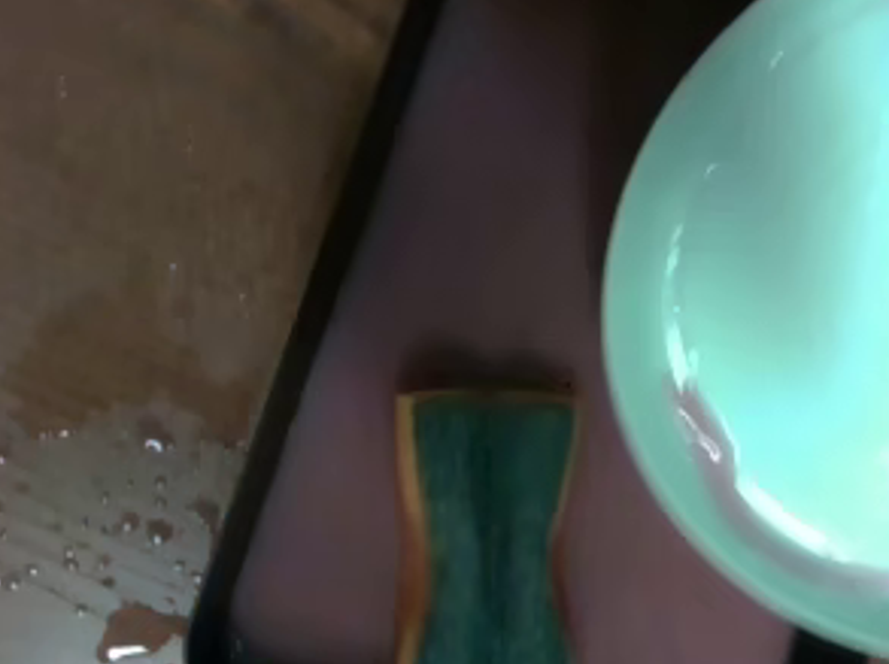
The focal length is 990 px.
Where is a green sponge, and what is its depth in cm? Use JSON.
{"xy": [480, 441], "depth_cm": 27.8}
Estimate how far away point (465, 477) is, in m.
0.278
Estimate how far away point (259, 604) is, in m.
0.293
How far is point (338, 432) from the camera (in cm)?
29.5
